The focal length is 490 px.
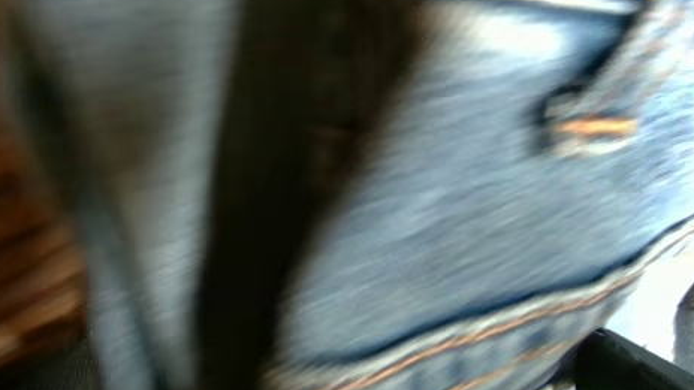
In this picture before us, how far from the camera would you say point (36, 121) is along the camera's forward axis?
8.2 centimetres

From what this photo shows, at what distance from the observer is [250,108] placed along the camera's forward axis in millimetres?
93

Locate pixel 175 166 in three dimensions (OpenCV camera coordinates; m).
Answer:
(-0.032, -0.005, 0.091)

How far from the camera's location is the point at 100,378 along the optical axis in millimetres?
92

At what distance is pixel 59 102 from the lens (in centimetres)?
8.2

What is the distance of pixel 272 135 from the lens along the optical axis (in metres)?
0.095

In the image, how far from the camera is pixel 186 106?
0.089m

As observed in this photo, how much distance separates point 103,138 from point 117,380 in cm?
4.9

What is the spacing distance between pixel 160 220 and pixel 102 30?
35 millimetres

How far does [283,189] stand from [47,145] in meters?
0.042

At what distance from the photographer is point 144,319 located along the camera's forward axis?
3.83 inches

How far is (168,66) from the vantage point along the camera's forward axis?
3.39 inches

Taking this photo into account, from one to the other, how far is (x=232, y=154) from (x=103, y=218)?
1.04 inches

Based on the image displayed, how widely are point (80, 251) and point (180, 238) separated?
1.8cm

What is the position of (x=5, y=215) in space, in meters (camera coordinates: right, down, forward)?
(-0.059, 0.004, 0.084)

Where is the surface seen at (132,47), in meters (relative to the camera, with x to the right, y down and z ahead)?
(-0.037, -0.026, 0.083)

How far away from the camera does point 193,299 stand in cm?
9.7

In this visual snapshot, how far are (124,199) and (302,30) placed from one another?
1.82 inches
